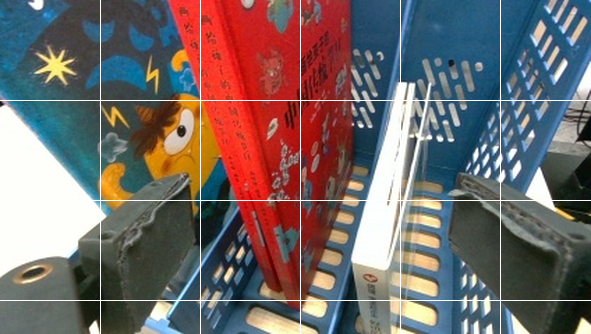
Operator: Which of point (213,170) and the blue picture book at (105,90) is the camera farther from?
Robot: point (213,170)
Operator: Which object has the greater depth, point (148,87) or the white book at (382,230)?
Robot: point (148,87)
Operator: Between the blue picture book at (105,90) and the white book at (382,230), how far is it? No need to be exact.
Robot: 161 mm
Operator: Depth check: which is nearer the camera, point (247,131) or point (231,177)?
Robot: point (247,131)
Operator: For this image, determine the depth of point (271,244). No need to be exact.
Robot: 183 mm
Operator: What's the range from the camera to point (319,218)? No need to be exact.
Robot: 247 mm
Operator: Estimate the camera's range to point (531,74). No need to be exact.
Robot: 192 mm
